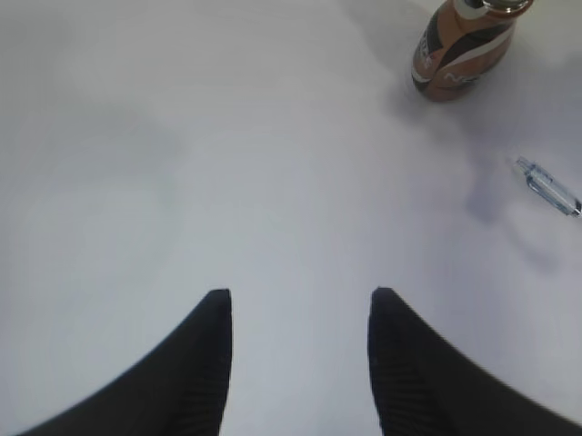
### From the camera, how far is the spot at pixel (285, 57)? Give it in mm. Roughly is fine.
404

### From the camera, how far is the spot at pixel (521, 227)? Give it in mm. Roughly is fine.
379

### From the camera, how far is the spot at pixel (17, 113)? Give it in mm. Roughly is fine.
418

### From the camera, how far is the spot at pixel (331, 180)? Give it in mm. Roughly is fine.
392

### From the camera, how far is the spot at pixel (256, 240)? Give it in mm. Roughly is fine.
393

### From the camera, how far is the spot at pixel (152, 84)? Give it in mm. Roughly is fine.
411

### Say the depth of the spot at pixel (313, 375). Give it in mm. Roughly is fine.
382

